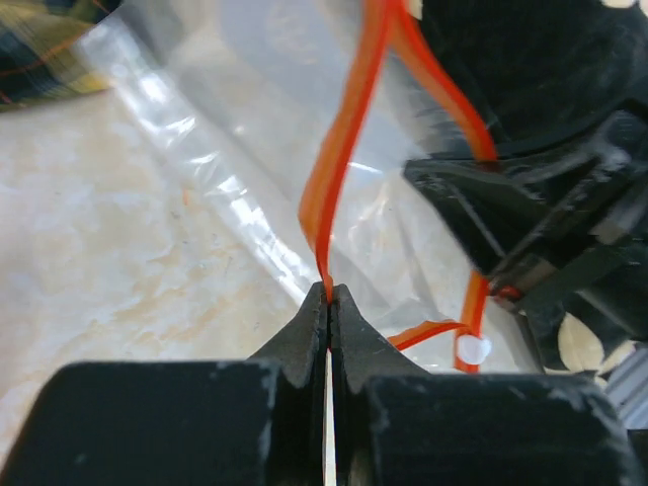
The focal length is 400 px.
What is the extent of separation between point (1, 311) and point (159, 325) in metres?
0.097

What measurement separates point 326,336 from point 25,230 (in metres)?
0.273

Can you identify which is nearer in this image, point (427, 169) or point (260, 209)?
point (427, 169)

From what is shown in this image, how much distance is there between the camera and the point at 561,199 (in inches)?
5.96

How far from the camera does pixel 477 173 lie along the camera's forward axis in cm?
18.4

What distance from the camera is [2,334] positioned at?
253 millimetres

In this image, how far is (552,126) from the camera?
0.391m

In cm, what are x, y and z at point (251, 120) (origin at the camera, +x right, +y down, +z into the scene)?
(-7.5, -11.8, 37.9)

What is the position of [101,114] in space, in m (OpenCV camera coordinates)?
(-0.182, -0.103, 0.313)

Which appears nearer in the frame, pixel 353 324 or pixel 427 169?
pixel 353 324

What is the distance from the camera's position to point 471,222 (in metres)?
0.208

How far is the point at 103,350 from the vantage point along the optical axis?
0.912ft

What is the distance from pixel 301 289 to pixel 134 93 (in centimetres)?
22.0

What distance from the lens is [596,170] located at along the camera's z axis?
13.0 centimetres

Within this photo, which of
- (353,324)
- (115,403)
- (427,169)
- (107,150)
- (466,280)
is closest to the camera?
(115,403)

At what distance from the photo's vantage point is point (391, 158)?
0.458 m

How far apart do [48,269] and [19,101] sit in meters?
0.126
